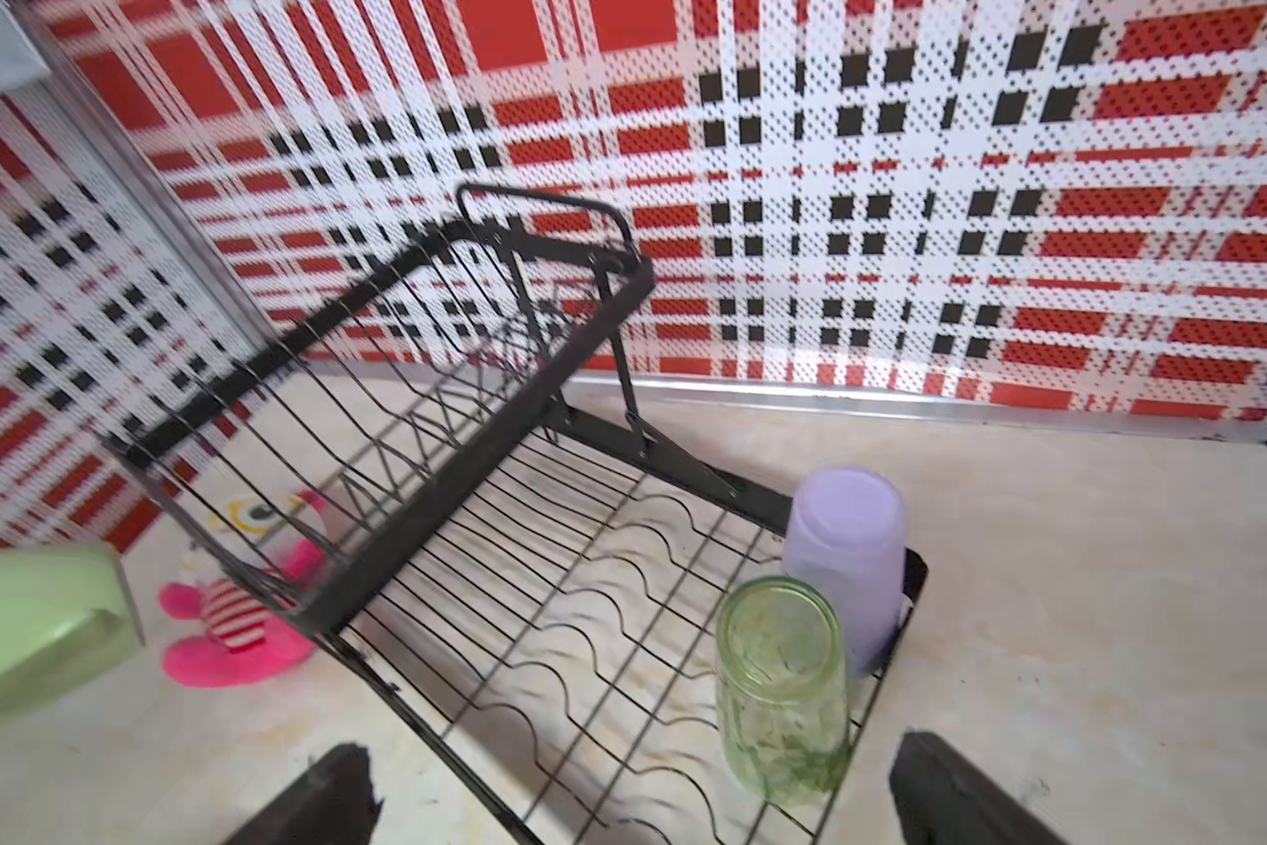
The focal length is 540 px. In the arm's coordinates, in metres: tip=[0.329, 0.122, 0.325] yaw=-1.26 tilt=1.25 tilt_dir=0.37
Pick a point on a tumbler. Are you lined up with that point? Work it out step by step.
Tumbler: pixel (848, 555)
Going straight down, the gripper lands: below the image
Gap right in the image ≈ 0.094 m
Gap up in the image ≈ 0.154 m
Image right, in the arm's axes = (cos(yaw), sin(yaw)) = (cos(-1.26), sin(-1.26)) = (0.306, -0.952)
Image up, in the arm's axes = (-sin(yaw), cos(yaw)) = (0.952, 0.306)
Move = gap right × image right + gap up × image up = 0.094 × (0.306, -0.952) + 0.154 × (0.952, 0.306) = (0.175, -0.042) m
Goal = tip + move = (0.329, 0.122) + (0.175, -0.042) = (0.504, 0.080) m
Length of the move = √(0.175² + (-0.042)²) = 0.180 m
Lined up (within 0.02 m)? 0.180 ≥ 0.02, so no
